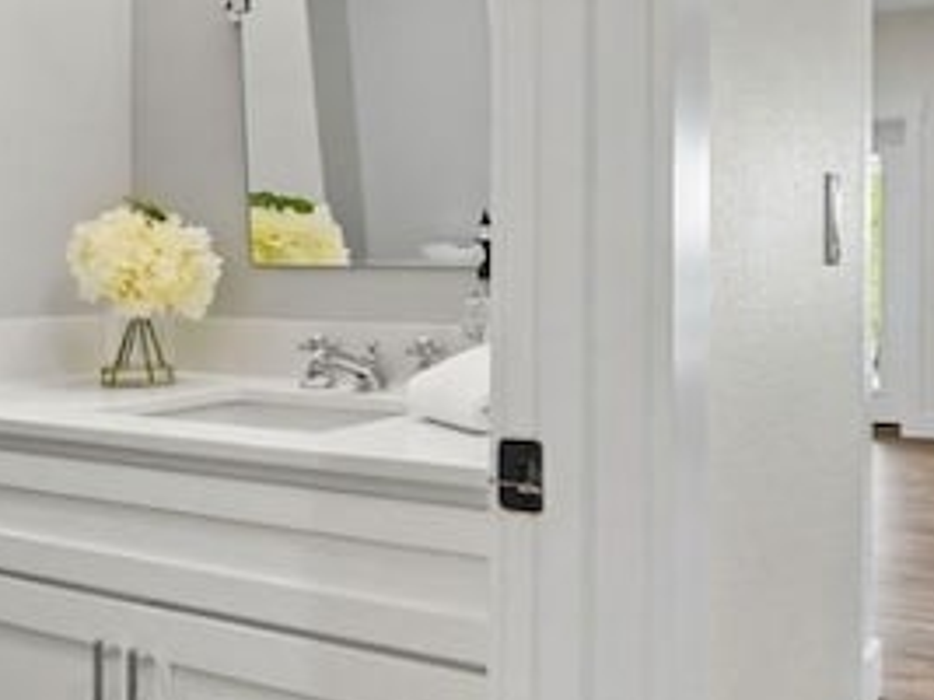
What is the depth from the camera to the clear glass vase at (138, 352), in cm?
207.6
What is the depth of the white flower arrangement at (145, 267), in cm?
197.0
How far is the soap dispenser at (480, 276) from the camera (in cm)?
190.3
